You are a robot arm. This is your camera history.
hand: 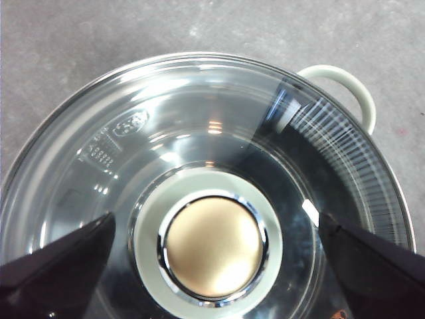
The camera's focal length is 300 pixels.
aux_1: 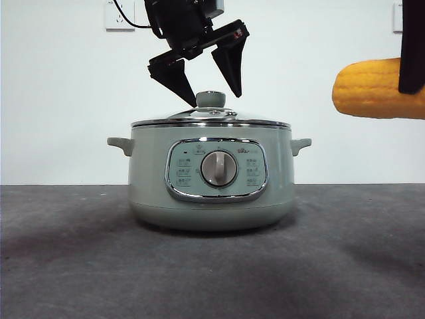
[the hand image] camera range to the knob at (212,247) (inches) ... 5
